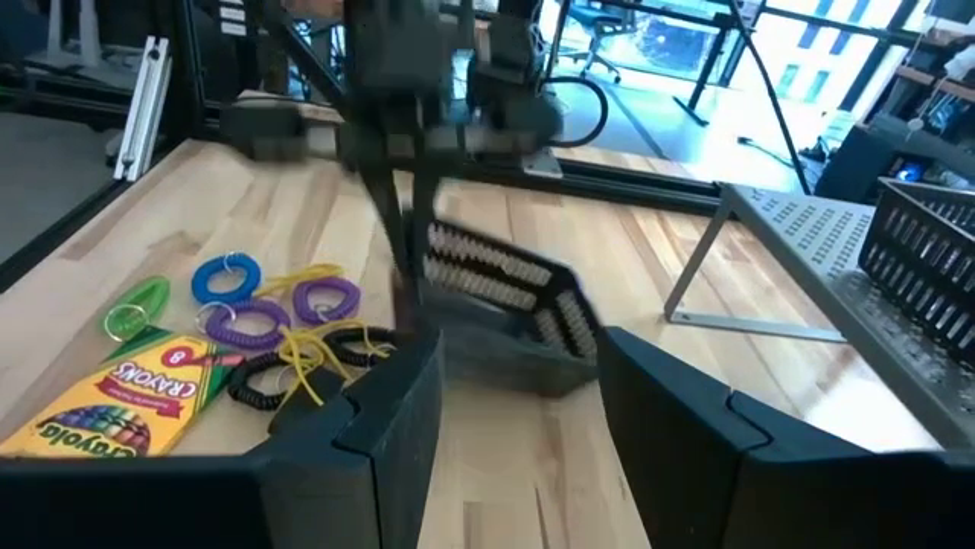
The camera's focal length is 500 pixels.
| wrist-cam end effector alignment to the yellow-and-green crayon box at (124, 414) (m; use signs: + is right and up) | [-0.21, -0.11] |
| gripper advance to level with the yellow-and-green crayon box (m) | 0.13 |
